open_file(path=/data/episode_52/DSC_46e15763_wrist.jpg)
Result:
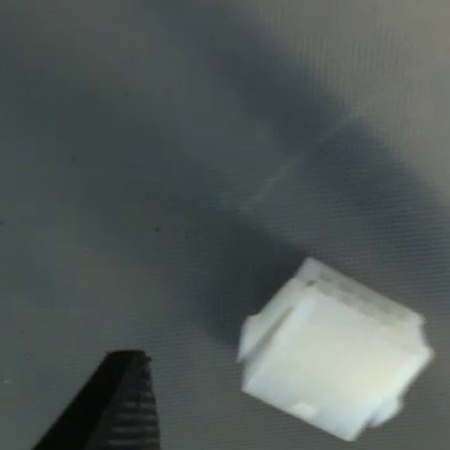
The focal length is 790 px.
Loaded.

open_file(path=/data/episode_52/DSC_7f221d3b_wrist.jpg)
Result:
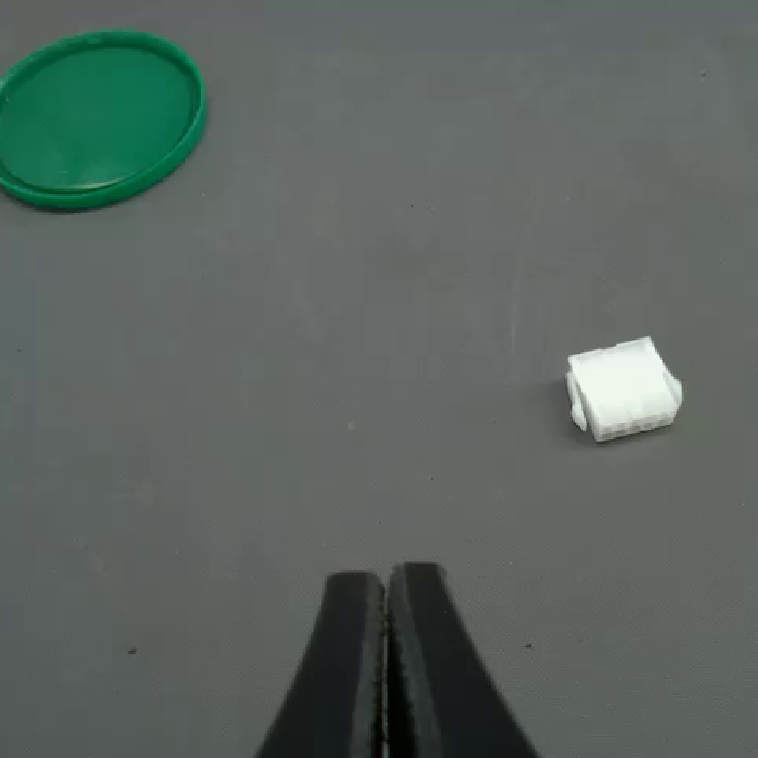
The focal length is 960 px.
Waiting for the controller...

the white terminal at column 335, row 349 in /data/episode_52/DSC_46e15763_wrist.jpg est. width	2.9 cm
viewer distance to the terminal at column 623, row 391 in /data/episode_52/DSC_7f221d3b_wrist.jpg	28.1 cm
